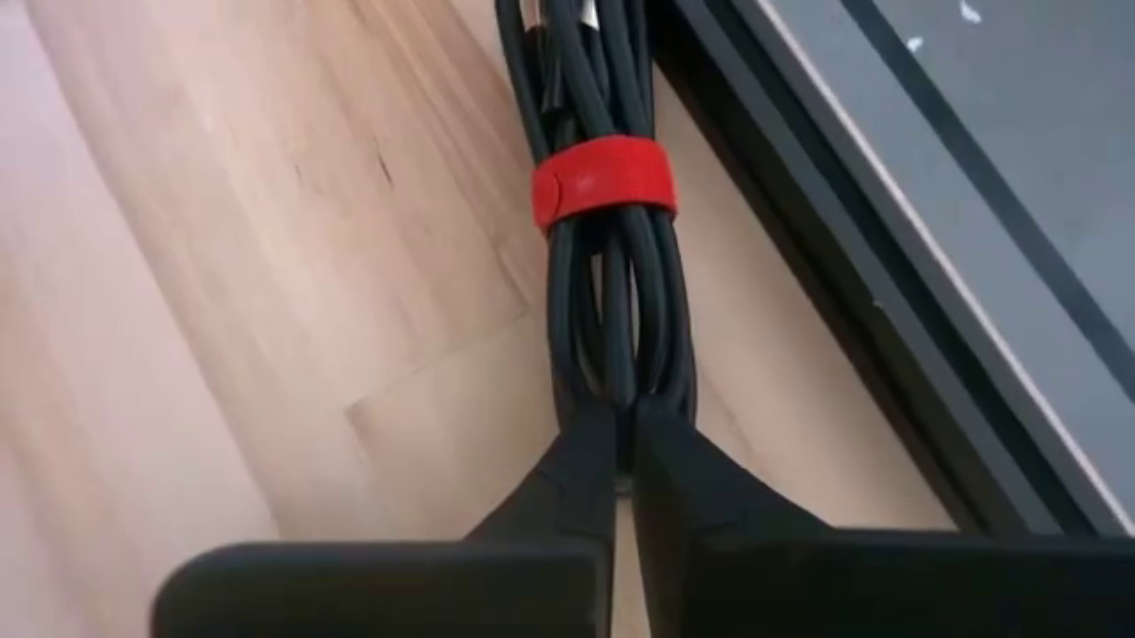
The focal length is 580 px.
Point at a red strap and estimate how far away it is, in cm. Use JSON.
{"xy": [605, 183], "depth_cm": 11.2}
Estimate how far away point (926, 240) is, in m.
0.129
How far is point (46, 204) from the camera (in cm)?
12.6
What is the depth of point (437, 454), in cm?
12.4
